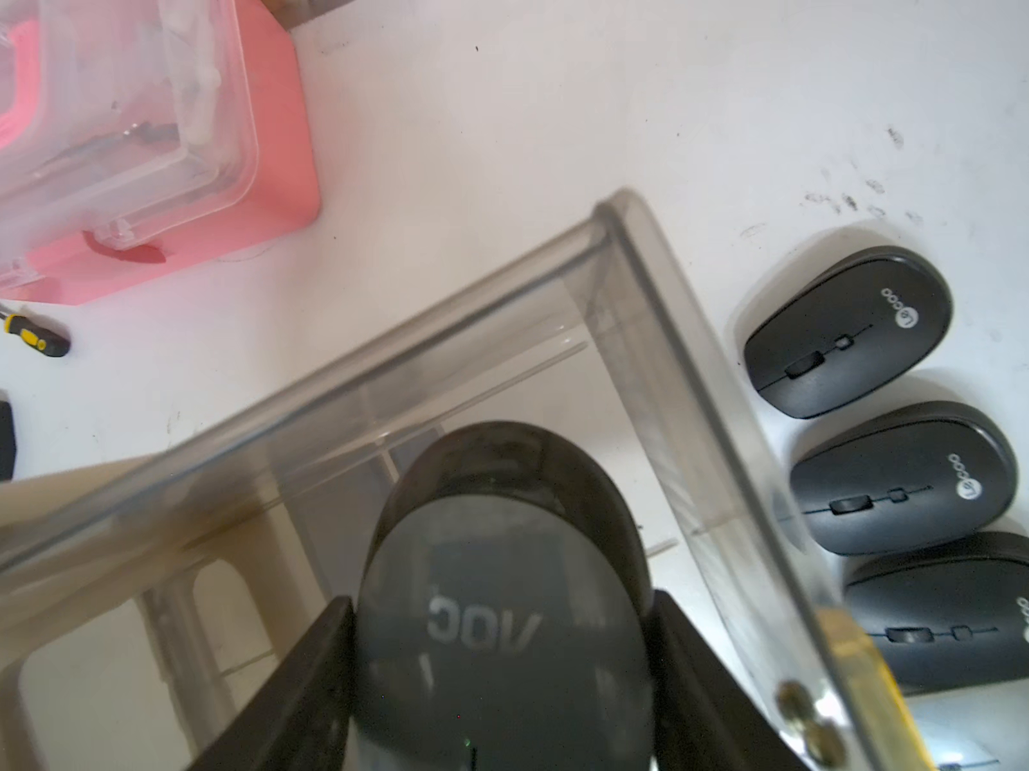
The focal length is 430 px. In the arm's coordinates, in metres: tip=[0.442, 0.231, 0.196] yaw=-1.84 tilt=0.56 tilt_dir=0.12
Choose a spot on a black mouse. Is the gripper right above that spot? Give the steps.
Black mouse: pixel (972, 611)
Going straight down, the gripper lands at: (490, 626)
Gap right in the image ≈ 0.194 m
Gap up in the image ≈ -0.044 m (measured parallel to the ground, though from here the point appears above the landing spot)
Image right, in the arm's axes = (cos(yaw), sin(yaw)) = (cos(-1.84), sin(-1.84)) = (-0.266, -0.964)
Image up, in the arm's axes = (-sin(yaw), cos(yaw)) = (0.964, -0.266)
Move = gap right * image right + gap up * image up = 0.194 * (-0.266, -0.964) + (-0.044) * (0.964, -0.266) = (-0.094, -0.175) m
Goal = tip + move = (0.442, 0.231) + (-0.094, -0.175) = (0.348, 0.056) m
Length of the move = sqrt((-0.094)^2 + (-0.175)^2) = 0.199 m
Lined up (within 0.02 m)? 0.199 >= 0.02, so no
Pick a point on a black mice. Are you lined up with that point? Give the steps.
Black mice: pixel (865, 322)
Going straight down, the gripper lands at: (490, 626)
Gap right in the image ≈ 0.151 m
Gap up in the image ≈ 0.083 m
Image right, in the arm's axes = (cos(yaw), sin(yaw)) = (cos(-1.84), sin(-1.84)) = (-0.266, -0.964)
Image up, in the arm's axes = (-sin(yaw), cos(yaw)) = (0.964, -0.266)
Move = gap right * image right + gap up * image up = 0.151 * (-0.266, -0.964) + 0.083 * (0.964, -0.266) = (0.040, -0.168) m
Goal = tip + move = (0.442, 0.231) + (0.040, -0.168) = (0.482, 0.063) m
Length of the move = sqrt(0.040^2 + (-0.168)^2) = 0.173 m
Lined up (within 0.02 m)? 0.173 >= 0.02, so no
